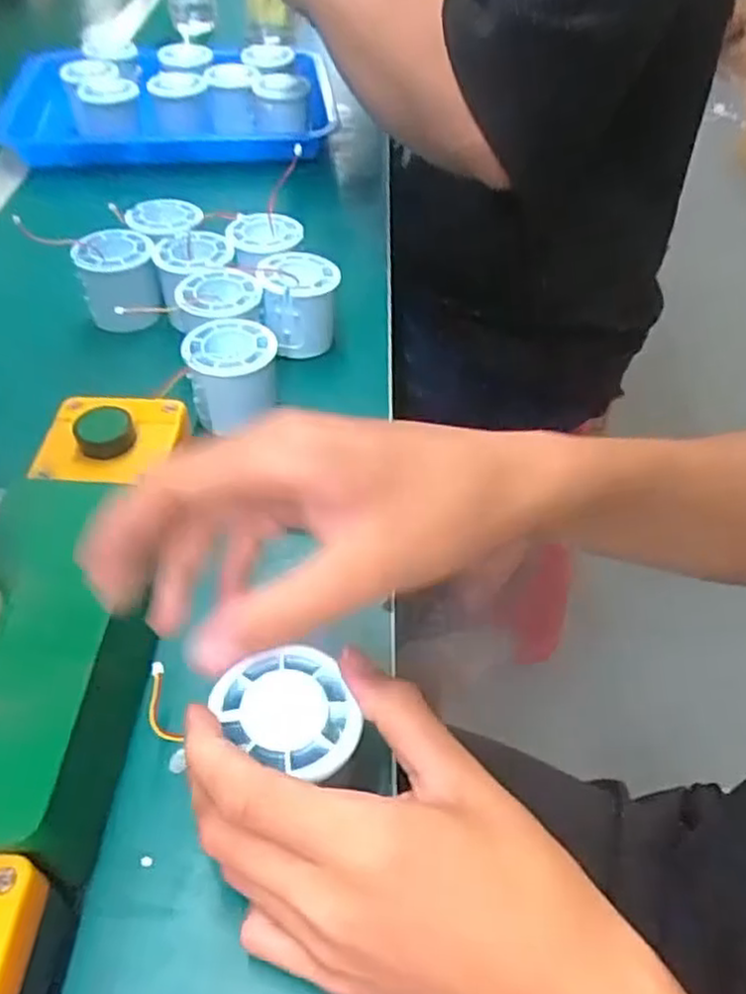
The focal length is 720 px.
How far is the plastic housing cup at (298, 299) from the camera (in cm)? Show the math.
Edges: (298, 251), (298, 360)
True size ≈ 7.5 cm
Size in pixels = 360 - 251 = 109 px
Depth = focal length × true size / size in pixels = 720 × 7.5 / 109 = 49.5 cm
